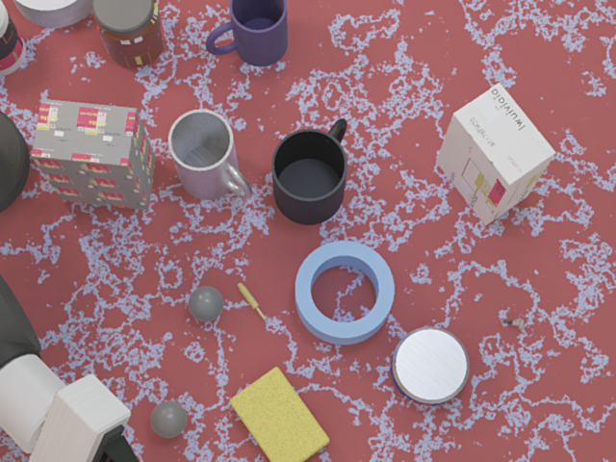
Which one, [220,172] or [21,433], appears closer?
[21,433]

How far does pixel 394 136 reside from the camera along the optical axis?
4.456ft

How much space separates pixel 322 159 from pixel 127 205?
23.3cm

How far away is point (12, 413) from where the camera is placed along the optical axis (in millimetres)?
1109

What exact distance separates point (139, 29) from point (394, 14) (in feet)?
1.04

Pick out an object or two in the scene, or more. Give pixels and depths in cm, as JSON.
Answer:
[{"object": "plug", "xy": [250, 299], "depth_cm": 129.9}, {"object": "mug", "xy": [254, 41], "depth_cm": 131.0}]

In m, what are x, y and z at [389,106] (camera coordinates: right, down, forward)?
(0.097, -0.149, 1.368)

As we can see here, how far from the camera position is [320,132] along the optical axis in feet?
4.11

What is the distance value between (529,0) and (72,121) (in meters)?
0.59

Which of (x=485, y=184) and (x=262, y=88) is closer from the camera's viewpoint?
(x=485, y=184)

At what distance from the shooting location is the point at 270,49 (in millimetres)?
1337

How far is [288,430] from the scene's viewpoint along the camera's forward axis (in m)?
1.24

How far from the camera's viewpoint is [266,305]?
1.30 m

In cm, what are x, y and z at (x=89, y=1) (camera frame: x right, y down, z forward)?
(-26.4, -27.6, 137.6)

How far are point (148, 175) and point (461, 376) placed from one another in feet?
1.38

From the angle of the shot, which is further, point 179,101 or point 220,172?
point 179,101

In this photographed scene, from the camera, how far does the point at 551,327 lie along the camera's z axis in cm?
130.0

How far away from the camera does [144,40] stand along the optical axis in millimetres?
1314
